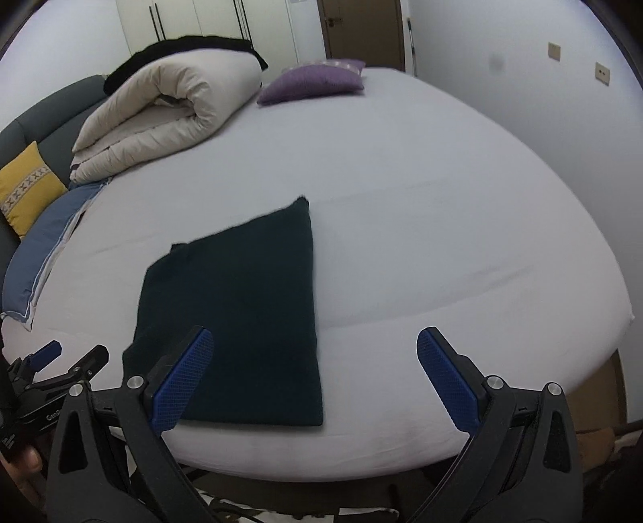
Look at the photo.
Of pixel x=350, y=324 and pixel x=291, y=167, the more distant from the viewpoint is pixel x=291, y=167.
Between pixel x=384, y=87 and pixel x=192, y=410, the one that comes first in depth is pixel x=192, y=410.
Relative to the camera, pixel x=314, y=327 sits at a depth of 253 millimetres.
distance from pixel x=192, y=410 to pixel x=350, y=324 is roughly 201 millimetres
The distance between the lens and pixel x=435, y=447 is 175 millimetres.
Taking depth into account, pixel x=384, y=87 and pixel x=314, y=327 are 951 millimetres apart.
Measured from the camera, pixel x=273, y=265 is 304 millimetres away.
